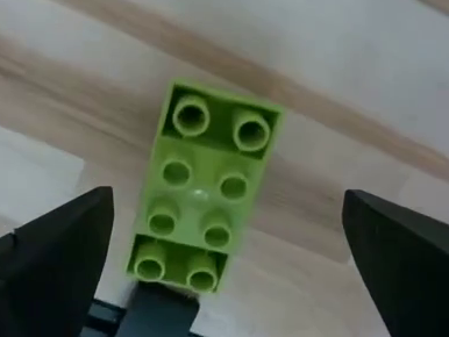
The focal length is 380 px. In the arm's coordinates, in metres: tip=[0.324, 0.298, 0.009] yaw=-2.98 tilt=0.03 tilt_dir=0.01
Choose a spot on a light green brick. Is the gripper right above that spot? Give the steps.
Light green brick: pixel (202, 186)
Going straight down, the gripper lands at: (231, 205)
Gap right in the picture ≈ -0.008 m
Gap up in the picture ≈ 0.005 m
Picture right, in the arm's axes = (cos(yaw), sin(yaw)) = (cos(-2.98), sin(-2.98)) = (-0.987, -0.161)
Picture up, in the arm's axes = (-sin(yaw), cos(yaw)) = (0.161, -0.987)
Move = gap right × picture right + gap up × picture up = -0.008 × (-0.987, -0.161) + 0.005 × (0.161, -0.987) = (0.009, -0.004) m
New position = tip + move = (0.324, 0.298) + (0.009, -0.004) = (0.333, 0.294) m
Distance to move = √(0.009² + (-0.004)²) = 0.010 m
Lined up (within 0.02 m)? 0.010 < 0.02, so yes
